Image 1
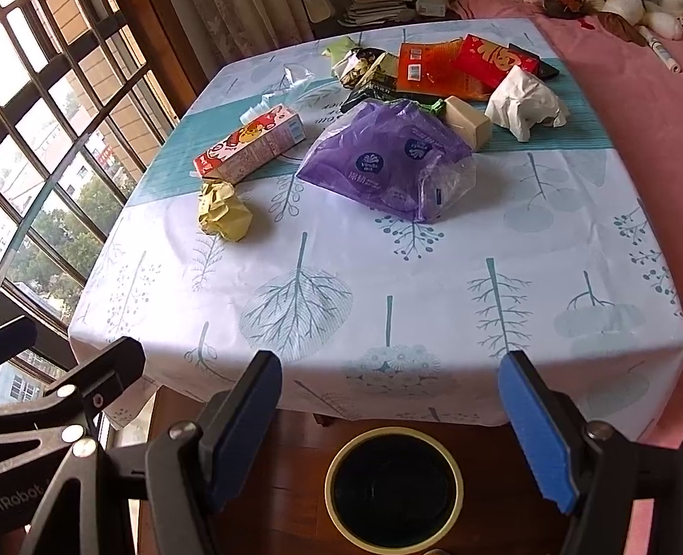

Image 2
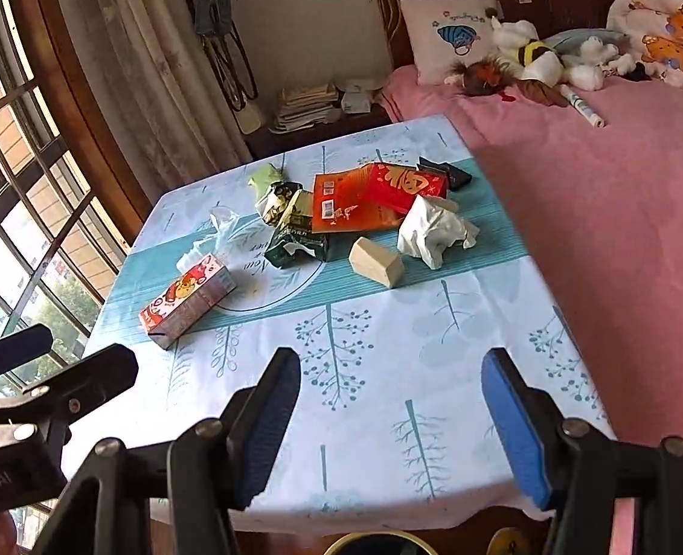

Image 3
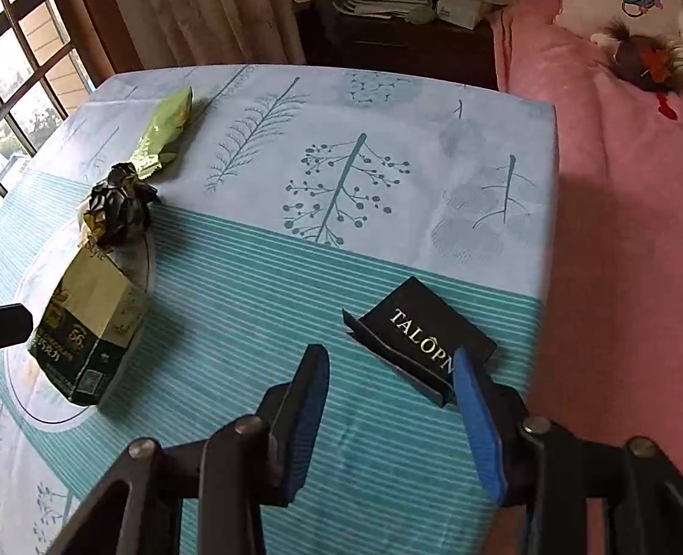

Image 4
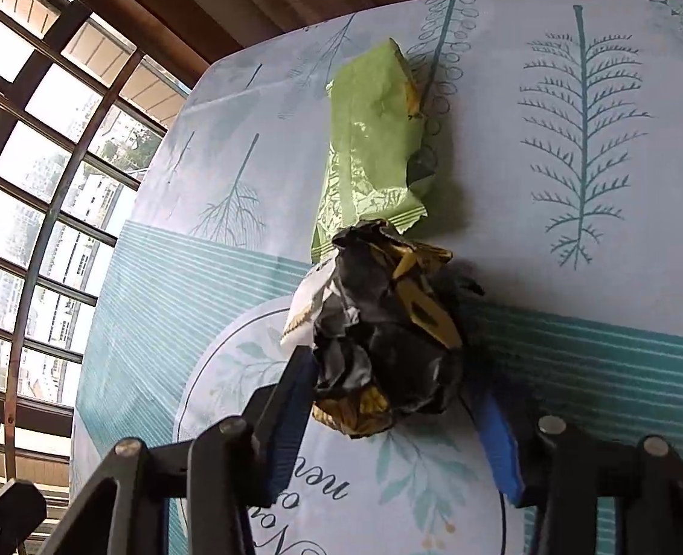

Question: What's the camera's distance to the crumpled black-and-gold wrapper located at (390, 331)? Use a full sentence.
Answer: From where the picture was taken, the crumpled black-and-gold wrapper located at (390, 331) is about 10.1 centimetres away.

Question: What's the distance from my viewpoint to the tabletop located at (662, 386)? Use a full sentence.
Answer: The depth of the tabletop located at (662, 386) is 8.3 centimetres.

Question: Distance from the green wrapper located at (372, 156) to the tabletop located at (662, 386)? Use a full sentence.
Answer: The 3D distance between the tabletop located at (662, 386) and the green wrapper located at (372, 156) comes to 15.0 centimetres.

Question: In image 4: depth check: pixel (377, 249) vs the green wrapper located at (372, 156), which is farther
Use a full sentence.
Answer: Between pixel (377, 249) and the green wrapper located at (372, 156), the one lying at greater depth is the green wrapper located at (372, 156).

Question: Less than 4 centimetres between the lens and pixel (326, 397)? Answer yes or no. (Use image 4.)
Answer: no

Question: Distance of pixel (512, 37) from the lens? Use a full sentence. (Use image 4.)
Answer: The z-distance from the camera to pixel (512, 37) is 15.7 centimetres.

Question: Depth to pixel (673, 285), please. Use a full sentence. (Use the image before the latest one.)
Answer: From where the picture was taken, pixel (673, 285) is about 29.6 centimetres away.

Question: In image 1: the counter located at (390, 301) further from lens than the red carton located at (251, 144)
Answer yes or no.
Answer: no

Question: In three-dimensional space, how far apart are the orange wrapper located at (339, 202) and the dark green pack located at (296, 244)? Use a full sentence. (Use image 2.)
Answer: Between the orange wrapper located at (339, 202) and the dark green pack located at (296, 244), the distance is 7.9 centimetres.

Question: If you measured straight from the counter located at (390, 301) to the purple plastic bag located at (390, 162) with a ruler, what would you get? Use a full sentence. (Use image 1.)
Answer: Measured point to point, the counter located at (390, 301) and the purple plastic bag located at (390, 162) are 12.6 centimetres apart.

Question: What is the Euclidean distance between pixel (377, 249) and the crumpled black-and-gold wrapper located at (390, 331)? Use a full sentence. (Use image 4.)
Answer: The direct distance between pixel (377, 249) and the crumpled black-and-gold wrapper located at (390, 331) works out to 2.8 centimetres.

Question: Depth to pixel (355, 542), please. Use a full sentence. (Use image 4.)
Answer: The z-distance from the camera to pixel (355, 542) is 12.7 centimetres.

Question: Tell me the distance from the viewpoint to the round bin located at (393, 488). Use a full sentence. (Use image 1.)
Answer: The estimated depth of the round bin located at (393, 488) from the camera is 73.1 centimetres.

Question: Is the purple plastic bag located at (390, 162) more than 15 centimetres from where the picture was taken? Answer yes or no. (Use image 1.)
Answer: yes

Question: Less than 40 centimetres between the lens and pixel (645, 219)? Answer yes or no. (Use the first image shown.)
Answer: yes

